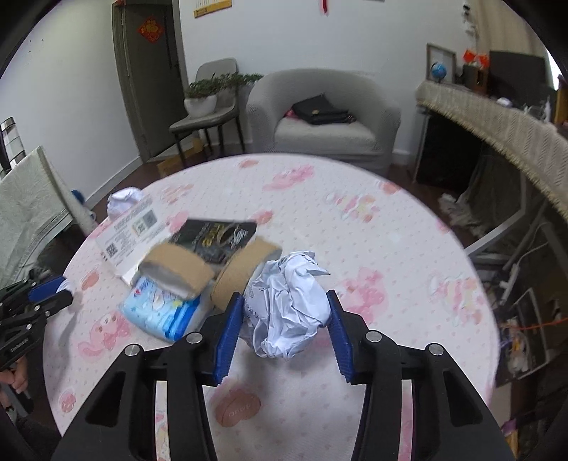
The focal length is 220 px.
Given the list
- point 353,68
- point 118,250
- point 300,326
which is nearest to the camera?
point 300,326

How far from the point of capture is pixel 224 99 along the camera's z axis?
127.7 centimetres

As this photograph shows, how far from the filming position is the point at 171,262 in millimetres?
127

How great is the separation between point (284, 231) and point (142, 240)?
14.5cm

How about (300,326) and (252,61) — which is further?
(252,61)

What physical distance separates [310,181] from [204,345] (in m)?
0.24

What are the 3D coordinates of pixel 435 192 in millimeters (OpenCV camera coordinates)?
(1012, -308, 1166)

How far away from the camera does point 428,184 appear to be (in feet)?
4.02

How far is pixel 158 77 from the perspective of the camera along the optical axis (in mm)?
1674

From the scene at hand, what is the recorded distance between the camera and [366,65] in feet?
3.34

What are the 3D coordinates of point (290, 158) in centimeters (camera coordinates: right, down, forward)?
(1.1, -12.8, 33.1)

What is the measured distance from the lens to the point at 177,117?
2218mm

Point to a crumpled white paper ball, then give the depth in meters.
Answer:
[288,305], 0.103 meters

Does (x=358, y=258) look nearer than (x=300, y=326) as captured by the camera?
No

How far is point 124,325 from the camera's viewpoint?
14.0 cm

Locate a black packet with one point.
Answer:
(220,238)

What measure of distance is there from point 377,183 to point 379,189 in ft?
0.06

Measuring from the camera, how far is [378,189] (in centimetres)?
25.6

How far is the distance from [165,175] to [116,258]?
1666mm
